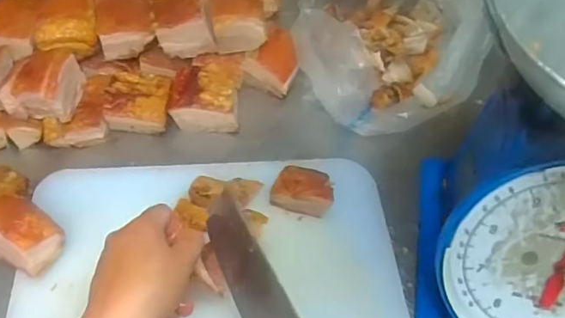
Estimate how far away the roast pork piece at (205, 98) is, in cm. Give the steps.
Opposite edges: (205, 55), (205, 131)
Actual span ≈ 10.4 cm
Span in pixels = 131 − 55 = 76 px
Focal length ≈ 510 px
Distance = focal length × actual span ÷ span in pixels = 510 × 10.4 ÷ 76 = 69.8 cm
